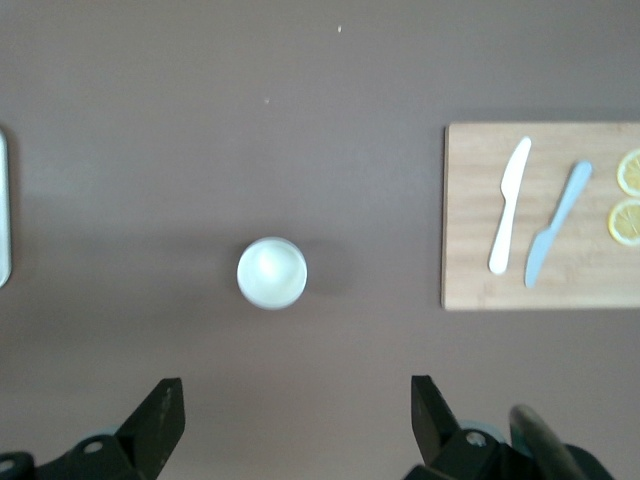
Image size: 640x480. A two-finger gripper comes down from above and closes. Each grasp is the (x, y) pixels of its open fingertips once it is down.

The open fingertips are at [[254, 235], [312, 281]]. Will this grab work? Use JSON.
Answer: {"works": true}

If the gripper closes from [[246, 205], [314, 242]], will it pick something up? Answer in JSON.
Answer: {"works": false, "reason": "slips"}

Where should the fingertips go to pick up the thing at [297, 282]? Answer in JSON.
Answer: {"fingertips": [[243, 248], [307, 287]]}

